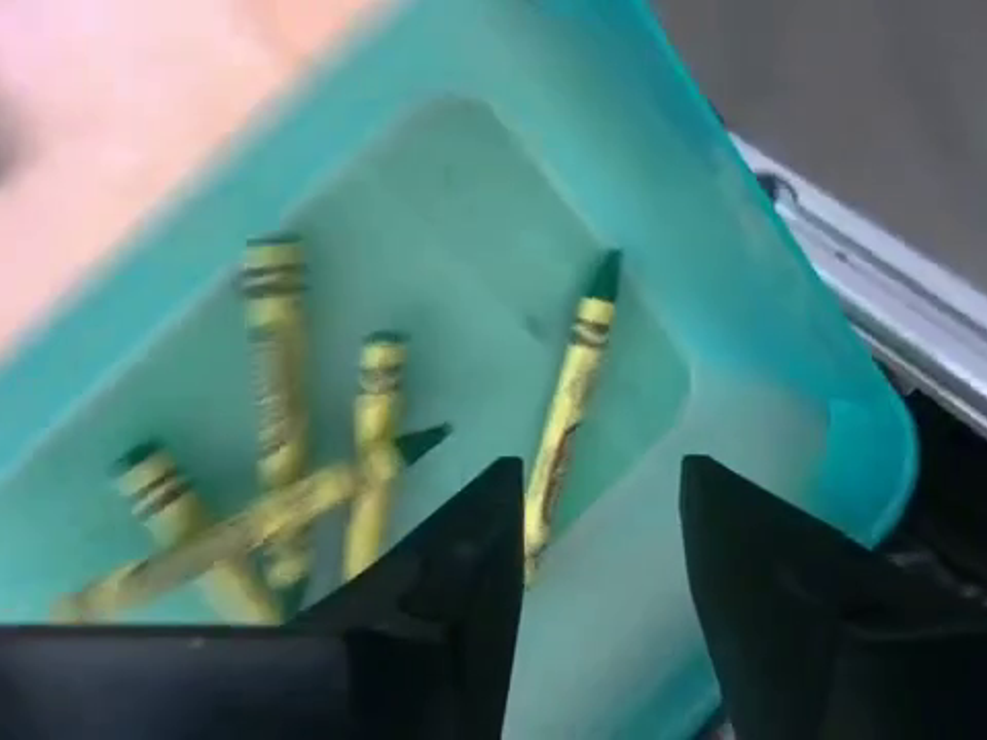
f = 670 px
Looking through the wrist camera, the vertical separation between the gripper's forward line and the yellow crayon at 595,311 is thirteen millimetres up.
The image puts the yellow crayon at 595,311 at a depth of one hundred sixty-nine millimetres.
